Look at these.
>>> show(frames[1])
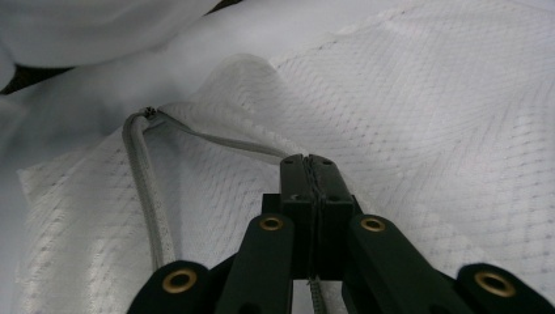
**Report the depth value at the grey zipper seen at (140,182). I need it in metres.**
0.172 metres

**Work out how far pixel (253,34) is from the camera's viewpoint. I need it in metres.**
0.254 metres

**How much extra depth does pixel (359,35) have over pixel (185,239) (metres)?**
0.085 metres

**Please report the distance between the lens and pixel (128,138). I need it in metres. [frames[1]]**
0.185 metres

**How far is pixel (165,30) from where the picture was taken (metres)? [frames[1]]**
0.272 metres

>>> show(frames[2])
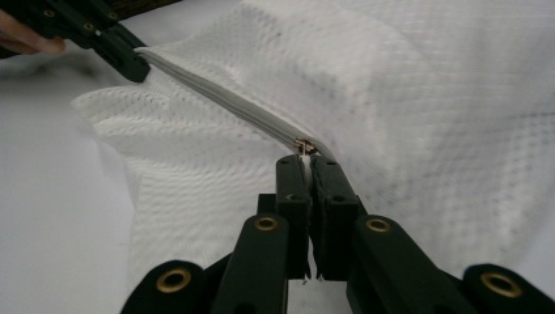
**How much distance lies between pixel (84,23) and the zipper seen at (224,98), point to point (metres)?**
0.142 metres

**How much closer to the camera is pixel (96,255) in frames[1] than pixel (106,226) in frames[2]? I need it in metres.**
0.030 metres

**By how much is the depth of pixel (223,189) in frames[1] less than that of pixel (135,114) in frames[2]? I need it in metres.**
0.040 metres

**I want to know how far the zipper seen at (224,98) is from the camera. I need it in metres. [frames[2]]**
0.167 metres

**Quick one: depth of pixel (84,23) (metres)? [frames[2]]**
0.214 metres

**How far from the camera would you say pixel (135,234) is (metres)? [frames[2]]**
0.158 metres

